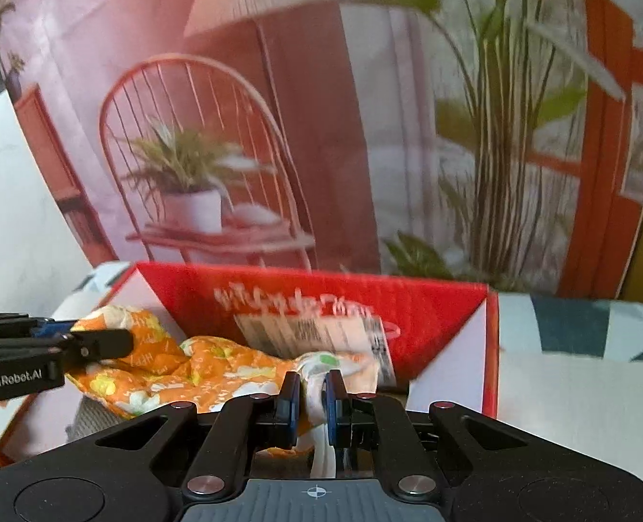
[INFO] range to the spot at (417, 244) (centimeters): 52.5
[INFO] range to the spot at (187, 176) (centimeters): 59.9
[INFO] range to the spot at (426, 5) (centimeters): 31.5
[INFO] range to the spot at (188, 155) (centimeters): 56.8
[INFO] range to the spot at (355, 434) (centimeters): 8.9
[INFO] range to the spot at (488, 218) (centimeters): 45.2
